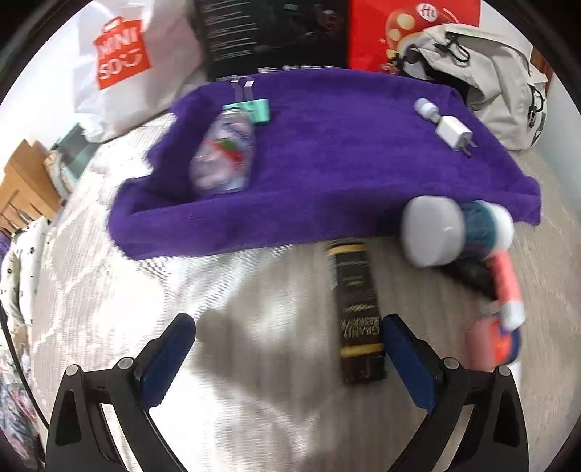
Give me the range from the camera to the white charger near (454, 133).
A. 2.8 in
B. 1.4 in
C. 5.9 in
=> C
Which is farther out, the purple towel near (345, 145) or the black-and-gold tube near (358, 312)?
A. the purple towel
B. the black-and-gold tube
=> A
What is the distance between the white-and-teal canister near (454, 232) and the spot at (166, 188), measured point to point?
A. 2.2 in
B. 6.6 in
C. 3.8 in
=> B
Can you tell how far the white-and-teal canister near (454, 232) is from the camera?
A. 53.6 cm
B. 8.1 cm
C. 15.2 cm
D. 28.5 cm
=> B
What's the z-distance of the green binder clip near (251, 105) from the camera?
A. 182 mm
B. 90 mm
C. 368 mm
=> A
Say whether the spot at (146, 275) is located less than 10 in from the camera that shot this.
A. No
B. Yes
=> B
